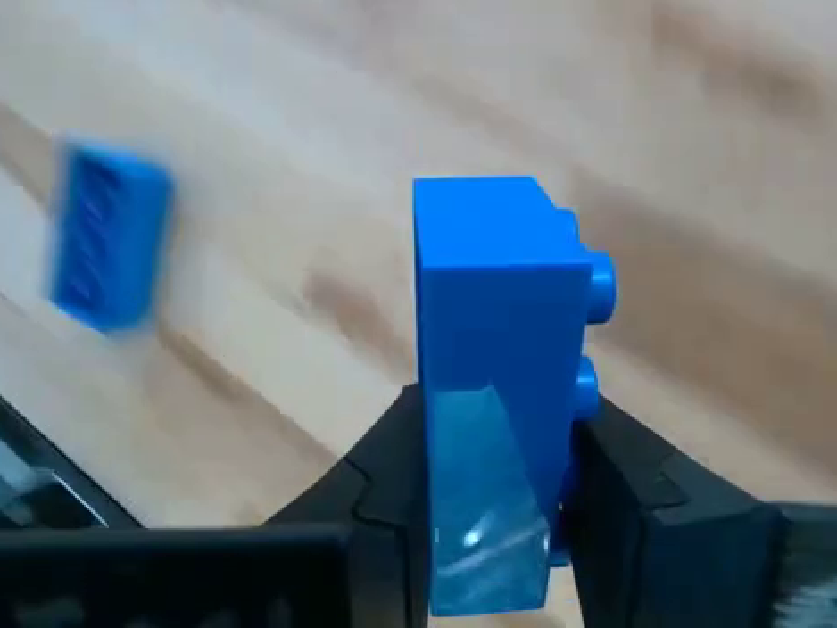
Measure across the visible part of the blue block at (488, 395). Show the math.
Actual span ≈ 2.2 cm
Opposite edges: (423, 397), (582, 393)
Span in the image = √((582 - 423)² + (397 - 393)²) = 159 px
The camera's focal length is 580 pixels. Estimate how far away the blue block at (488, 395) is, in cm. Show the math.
Depth = focal length × actual span / span in the image = 580 × 2.2 / 159 = 8.0 cm
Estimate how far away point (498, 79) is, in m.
0.172
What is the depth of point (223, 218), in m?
0.217
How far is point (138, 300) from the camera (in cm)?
22.7
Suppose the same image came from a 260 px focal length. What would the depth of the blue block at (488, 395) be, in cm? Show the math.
Depth = focal length × actual span / span in the image = 260 × 2.2 / 159 = 3.6 cm
